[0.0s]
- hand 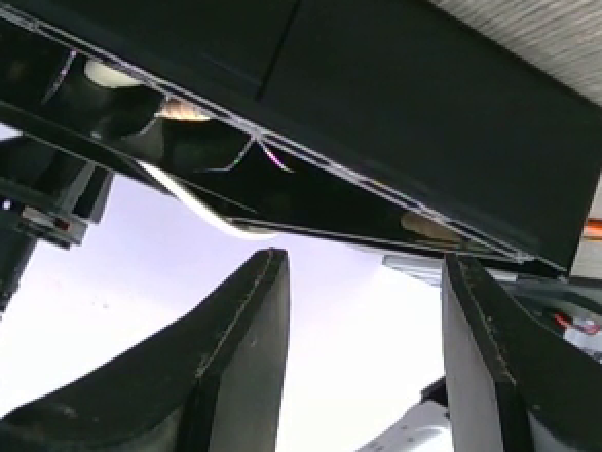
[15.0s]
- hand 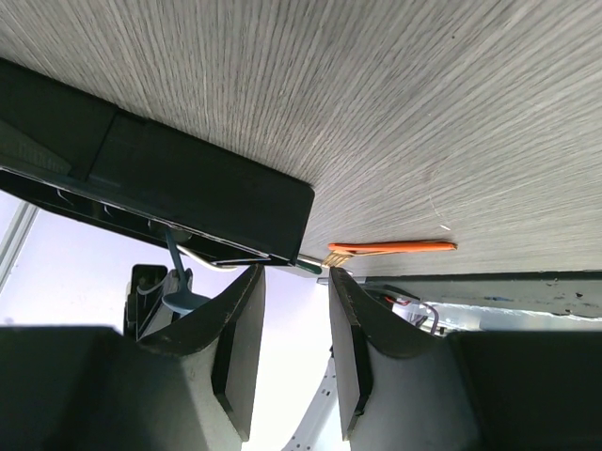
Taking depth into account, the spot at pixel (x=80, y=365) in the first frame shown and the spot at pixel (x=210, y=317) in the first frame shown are 86.0 centimeters apart.
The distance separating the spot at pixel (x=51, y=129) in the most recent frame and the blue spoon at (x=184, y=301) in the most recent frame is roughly 17.7 centimeters.
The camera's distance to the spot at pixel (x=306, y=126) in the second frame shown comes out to 16.1 centimeters.
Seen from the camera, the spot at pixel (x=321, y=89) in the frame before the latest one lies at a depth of 19.6 centimeters.
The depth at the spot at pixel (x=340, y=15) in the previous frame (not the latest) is 19.7 centimeters.
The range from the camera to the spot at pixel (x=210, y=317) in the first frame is 10.7 centimeters.
